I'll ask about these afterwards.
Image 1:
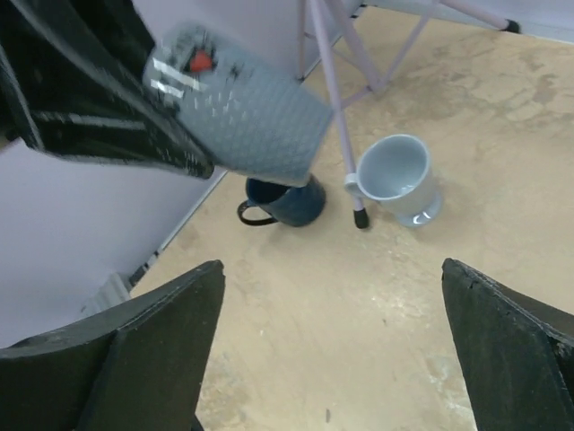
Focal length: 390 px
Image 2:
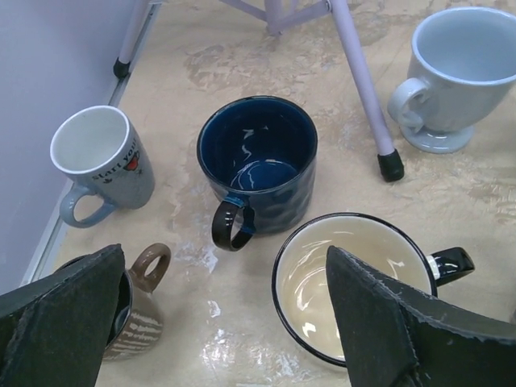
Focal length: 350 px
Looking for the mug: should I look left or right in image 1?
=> right
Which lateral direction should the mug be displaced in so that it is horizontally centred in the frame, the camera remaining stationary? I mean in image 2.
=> right
